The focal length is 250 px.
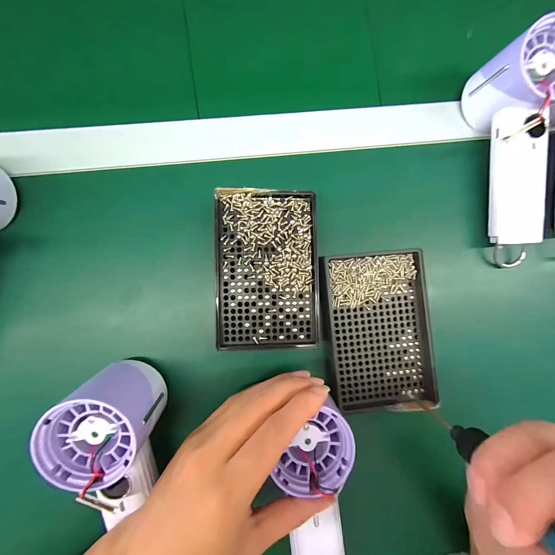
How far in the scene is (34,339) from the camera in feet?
0.925

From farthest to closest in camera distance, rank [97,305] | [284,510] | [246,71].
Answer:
[246,71]
[97,305]
[284,510]

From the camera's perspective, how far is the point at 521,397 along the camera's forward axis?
26.3 cm

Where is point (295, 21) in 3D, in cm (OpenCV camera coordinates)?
(5.8, -84.6, 82.3)

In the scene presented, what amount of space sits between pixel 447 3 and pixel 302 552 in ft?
3.831

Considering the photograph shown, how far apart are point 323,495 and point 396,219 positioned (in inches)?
10.69

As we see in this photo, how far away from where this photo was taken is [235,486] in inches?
5.38

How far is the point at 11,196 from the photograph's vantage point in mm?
209

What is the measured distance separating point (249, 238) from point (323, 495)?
20.1cm

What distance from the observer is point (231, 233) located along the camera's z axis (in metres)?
0.221

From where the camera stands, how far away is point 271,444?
14.9cm

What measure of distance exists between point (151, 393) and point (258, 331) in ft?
0.317

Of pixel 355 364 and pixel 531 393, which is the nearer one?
pixel 355 364

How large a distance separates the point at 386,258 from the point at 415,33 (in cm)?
95.2

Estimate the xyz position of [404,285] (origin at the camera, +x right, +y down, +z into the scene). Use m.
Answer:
(0.118, 0.007, 0.231)

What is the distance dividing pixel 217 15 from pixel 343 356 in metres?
1.021

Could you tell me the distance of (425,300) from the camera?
0.730 feet

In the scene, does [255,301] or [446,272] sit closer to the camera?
[255,301]

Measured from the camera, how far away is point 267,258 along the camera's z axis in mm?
222

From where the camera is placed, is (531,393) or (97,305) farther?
(97,305)

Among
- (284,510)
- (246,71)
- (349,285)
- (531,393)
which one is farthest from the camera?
(246,71)

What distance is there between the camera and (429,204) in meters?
0.276

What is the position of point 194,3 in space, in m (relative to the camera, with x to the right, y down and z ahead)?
(-0.228, -0.752, 0.683)
